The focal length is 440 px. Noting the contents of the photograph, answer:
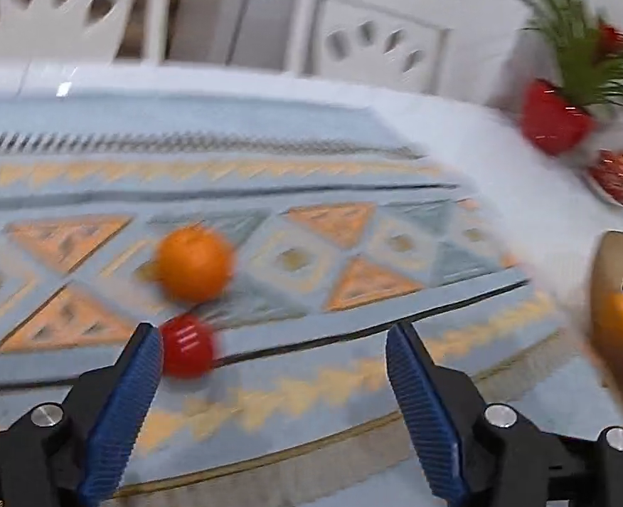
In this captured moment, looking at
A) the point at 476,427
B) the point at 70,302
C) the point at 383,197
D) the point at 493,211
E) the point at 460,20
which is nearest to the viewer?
the point at 476,427

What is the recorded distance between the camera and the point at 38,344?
0.645 feet

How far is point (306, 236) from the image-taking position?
326 mm

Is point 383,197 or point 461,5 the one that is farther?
point 461,5

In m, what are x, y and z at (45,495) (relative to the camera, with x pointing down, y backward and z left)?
(0.038, -0.051, 0.039)

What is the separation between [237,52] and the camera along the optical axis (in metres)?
1.10

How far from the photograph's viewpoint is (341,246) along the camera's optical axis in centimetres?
33.2

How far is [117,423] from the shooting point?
0.08 m

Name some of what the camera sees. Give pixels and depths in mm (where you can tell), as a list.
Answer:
- orange [196, 263]: 237 mm
- patterned blue cloth [2, 221]: 232 mm
- green plant [578, 59]: 630 mm
- brownish glass bowl [610, 278]
- small red dish [614, 178]: 671 mm
- small red fruit [189, 347]: 205 mm

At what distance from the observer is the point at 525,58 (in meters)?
0.76

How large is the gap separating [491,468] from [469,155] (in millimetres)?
582

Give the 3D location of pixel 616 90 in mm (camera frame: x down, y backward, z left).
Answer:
(-293, -652, -596)

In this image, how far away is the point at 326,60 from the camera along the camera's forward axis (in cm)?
68.1

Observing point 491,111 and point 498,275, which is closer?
point 498,275

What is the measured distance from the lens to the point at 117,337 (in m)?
0.22

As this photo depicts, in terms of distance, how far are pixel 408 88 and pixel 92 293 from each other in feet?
2.40

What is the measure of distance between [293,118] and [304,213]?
0.577ft

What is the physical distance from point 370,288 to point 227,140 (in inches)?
7.35
